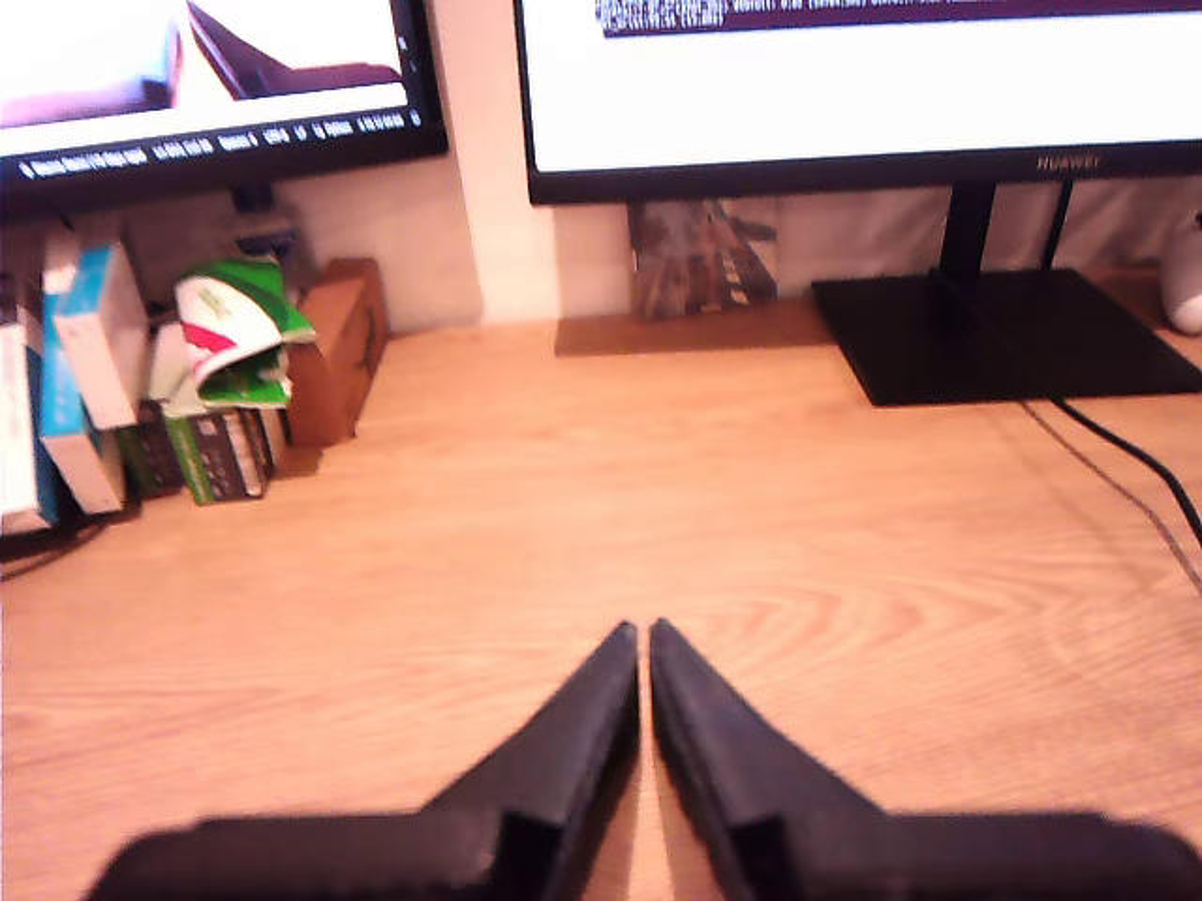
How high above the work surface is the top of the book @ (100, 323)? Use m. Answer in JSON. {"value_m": 0.104}
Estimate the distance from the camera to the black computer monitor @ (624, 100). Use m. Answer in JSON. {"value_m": 0.427}
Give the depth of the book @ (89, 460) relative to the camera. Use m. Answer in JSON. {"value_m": 0.373}
